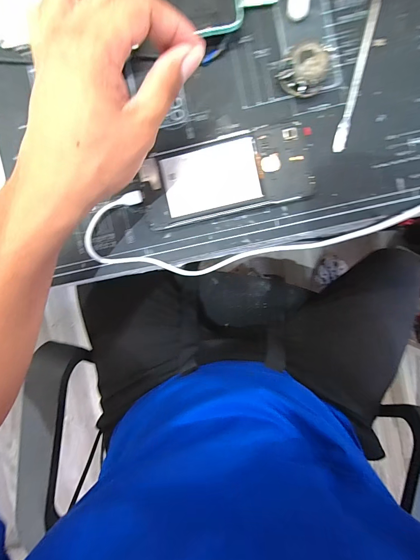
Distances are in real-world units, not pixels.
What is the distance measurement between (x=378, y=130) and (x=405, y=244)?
0.816 metres

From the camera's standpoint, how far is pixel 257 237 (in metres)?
0.282

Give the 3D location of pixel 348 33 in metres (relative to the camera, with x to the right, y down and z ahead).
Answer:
(0.125, -0.223, 0.264)

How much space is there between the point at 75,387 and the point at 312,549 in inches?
14.60

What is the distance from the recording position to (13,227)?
183 millimetres

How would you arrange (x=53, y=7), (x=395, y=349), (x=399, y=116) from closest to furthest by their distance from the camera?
1. (x=53, y=7)
2. (x=399, y=116)
3. (x=395, y=349)

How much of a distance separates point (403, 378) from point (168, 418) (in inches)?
41.78

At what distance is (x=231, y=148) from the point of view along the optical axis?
0.885ft

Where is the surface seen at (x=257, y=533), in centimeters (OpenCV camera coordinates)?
(3.1, 16.5, 19.0)

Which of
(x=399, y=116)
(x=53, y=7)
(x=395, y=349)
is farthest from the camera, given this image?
(x=395, y=349)

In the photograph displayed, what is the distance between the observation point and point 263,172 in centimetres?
26.9

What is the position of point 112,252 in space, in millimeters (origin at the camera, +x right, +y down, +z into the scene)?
(-96, -27, 288)

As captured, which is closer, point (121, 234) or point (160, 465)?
point (160, 465)

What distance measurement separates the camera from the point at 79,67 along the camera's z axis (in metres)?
0.153

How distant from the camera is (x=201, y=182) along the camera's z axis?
275 mm

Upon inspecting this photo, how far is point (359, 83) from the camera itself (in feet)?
0.858

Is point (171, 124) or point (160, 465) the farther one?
point (171, 124)

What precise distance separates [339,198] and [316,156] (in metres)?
0.044

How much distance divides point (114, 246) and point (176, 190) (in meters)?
0.081

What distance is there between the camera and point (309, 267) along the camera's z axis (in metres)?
1.040

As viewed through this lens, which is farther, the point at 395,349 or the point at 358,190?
the point at 395,349

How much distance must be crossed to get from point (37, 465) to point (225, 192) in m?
0.446

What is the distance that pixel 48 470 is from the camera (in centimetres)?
41.2
